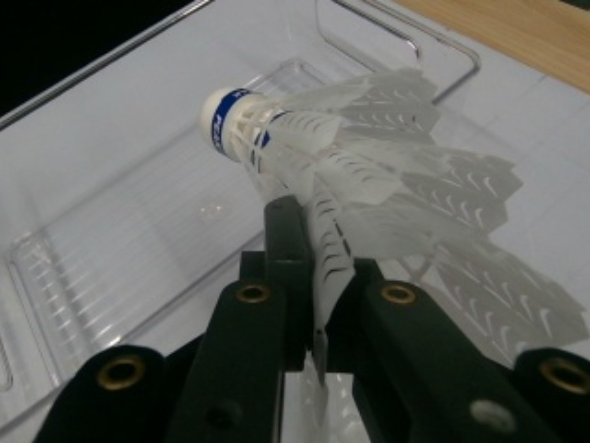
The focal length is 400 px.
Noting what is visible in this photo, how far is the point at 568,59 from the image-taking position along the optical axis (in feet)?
0.908

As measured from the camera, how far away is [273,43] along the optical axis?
331mm

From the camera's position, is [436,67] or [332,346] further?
[436,67]

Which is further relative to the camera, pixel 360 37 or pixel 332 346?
pixel 360 37

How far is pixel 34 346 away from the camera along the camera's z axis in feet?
0.737

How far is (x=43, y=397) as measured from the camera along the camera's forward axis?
208 millimetres

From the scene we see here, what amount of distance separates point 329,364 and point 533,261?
0.175 meters

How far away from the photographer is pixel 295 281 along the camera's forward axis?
8.1 cm

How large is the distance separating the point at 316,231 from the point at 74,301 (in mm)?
201

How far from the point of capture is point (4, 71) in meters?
0.332

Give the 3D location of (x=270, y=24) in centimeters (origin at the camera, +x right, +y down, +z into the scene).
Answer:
(-2.2, -17.0, 34.6)

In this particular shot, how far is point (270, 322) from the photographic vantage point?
0.215ft

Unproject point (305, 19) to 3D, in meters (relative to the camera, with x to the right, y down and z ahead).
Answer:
(0.008, -0.173, 0.343)

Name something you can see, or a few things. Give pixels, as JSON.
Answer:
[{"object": "white shuttlecock", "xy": [314, 150]}]

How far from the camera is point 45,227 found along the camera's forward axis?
267 millimetres

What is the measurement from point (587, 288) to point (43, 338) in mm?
292

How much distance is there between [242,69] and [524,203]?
22.3 centimetres
